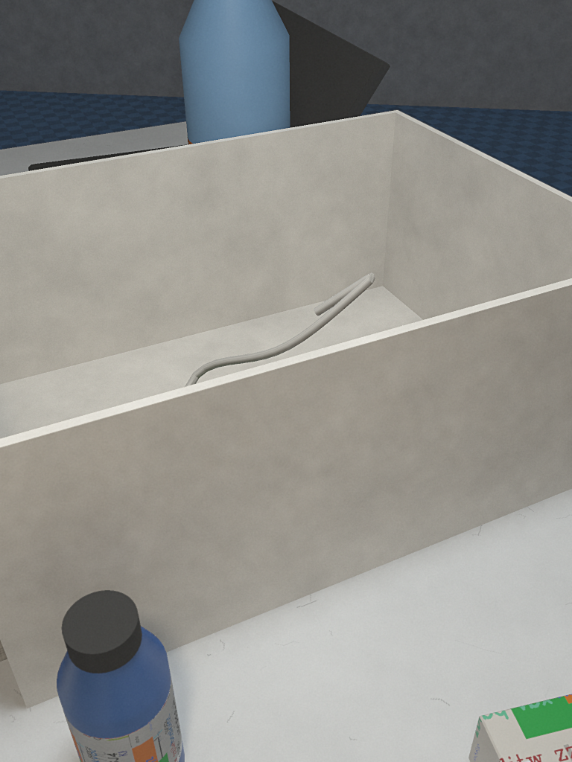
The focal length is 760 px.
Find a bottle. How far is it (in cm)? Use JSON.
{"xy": [117, 684], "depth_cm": 30.1}
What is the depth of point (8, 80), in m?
3.892
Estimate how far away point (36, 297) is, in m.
0.589
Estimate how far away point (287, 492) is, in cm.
39.0
